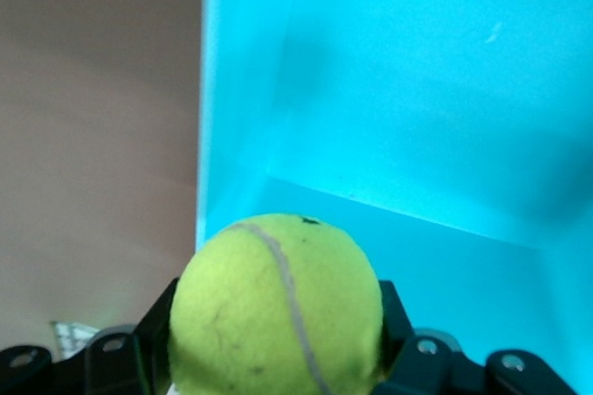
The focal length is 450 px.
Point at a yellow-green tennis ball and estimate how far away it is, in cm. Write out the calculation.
Position in the image: (278, 310)
Edge pixels: (171, 314), (382, 314)
Apparent size = 382 - 171 = 211 px
Physical size ≈ 5.8 cm
Depth = focal length × physical size / apparent size = 450 × 5.8 / 211 = 12.4 cm
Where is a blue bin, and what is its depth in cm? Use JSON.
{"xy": [446, 35], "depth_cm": 25.0}
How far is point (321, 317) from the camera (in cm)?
11.5
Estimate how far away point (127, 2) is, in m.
0.268
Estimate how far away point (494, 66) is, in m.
0.256
